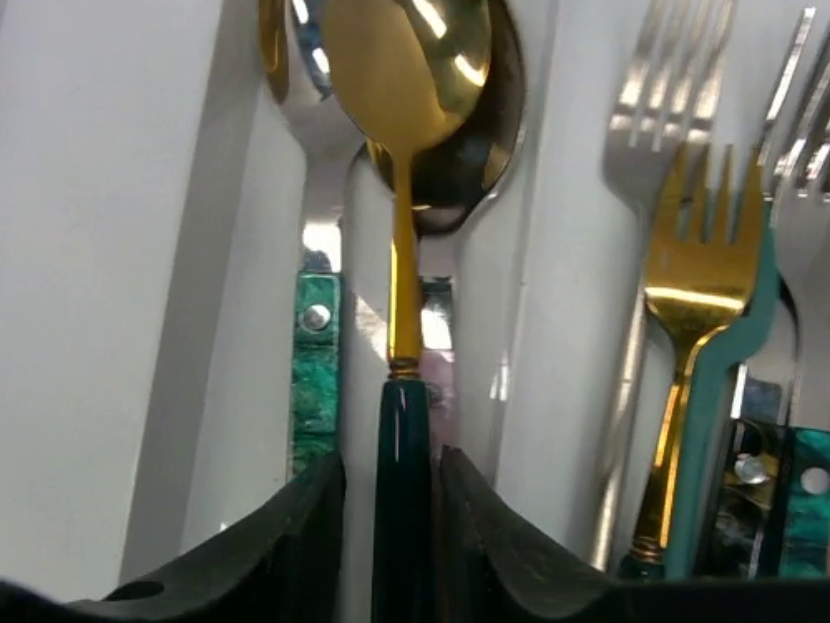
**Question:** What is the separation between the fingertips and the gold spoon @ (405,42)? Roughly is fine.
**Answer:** 0.09 metres.

